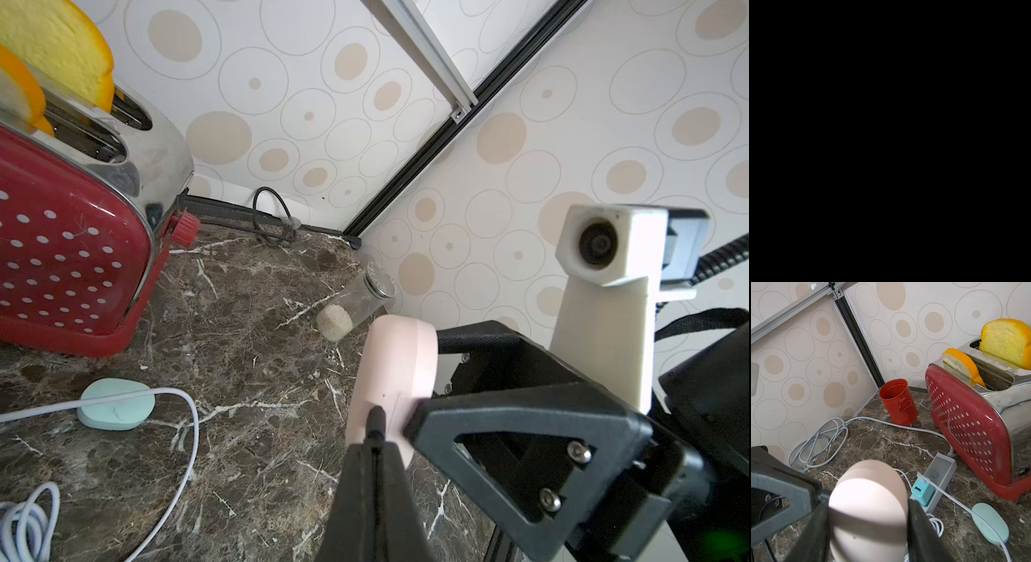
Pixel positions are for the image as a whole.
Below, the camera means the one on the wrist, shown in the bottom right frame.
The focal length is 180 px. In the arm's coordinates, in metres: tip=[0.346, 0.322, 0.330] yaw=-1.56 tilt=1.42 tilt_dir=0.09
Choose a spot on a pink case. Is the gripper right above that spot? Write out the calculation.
Pink case: pixel (867, 513)
Spot straight below the gripper: (869, 511)
Gap right in the image ≈ 0.005 m
Gap up in the image ≈ -0.006 m
Image right, in the arm's axes = (cos(yaw), sin(yaw)) = (cos(-1.56), sin(-1.56)) = (0.011, -1.000)
Image up, in the arm's axes = (-sin(yaw), cos(yaw)) = (1.000, 0.011)
Move = gap right × image right + gap up × image up = 0.005 × (0.011, -1.000) + (-0.006) × (1.000, 0.011) = (-0.006, -0.005) m
Goal = tip + move = (0.346, 0.322) + (-0.006, -0.005) = (0.340, 0.317) m
Distance to move = √((-0.006)² + (-0.005)²) = 0.008 m
Lined up (within 0.02 m)? 0.008 < 0.02, so yes
